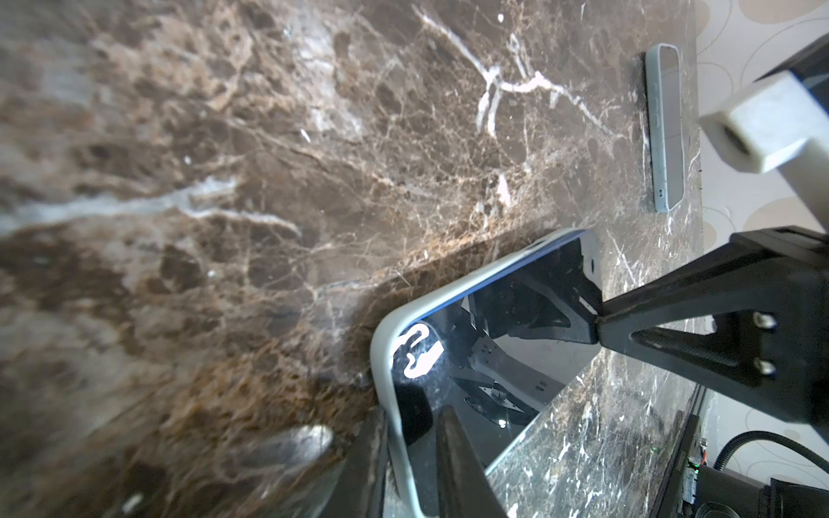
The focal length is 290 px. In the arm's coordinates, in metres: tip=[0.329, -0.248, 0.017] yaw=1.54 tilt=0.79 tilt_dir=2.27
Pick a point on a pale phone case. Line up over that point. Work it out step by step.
Pale phone case: pixel (381, 359)
Going straight down, the gripper lands at: (408, 426)
Error right in the image ≈ -0.010 m
Error up in the image ≈ 0.021 m
Image right, in the arm's axes = (cos(yaw), sin(yaw)) = (cos(1.54), sin(1.54)) = (0.031, 1.000)
Image up, in the arm's axes = (-sin(yaw), cos(yaw)) = (-1.000, 0.031)
Move = error right × image right + error up × image up = -0.010 × (0.031, 1.000) + 0.021 × (-1.000, 0.031) = (-0.021, -0.009) m
Target = tip + move = (0.329, -0.248) + (-0.021, -0.009) = (0.308, -0.257) m
Distance to move = √((-0.021)² + (-0.009)²) = 0.023 m
Lined up to begin with (within 0.02 m)? 0.023 ≥ 0.02, so no
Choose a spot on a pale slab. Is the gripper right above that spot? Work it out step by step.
Pale slab: pixel (666, 130)
Going straight down, the gripper lands at: (408, 426)
Error right in the image ≈ 0.315 m
Error up in the image ≈ 0.174 m
Image right, in the arm's axes = (cos(yaw), sin(yaw)) = (cos(1.54), sin(1.54)) = (0.031, 1.000)
Image up, in the arm's axes = (-sin(yaw), cos(yaw)) = (-1.000, 0.031)
Move = error right × image right + error up × image up = 0.315 × (0.031, 1.000) + 0.174 × (-1.000, 0.031) = (-0.164, 0.320) m
Target = tip + move = (0.329, -0.248) + (-0.164, 0.320) = (0.165, 0.072) m
Distance to move = √((-0.164)² + 0.320²) = 0.360 m
Lined up (within 0.02 m)? 0.360 ≥ 0.02, so no
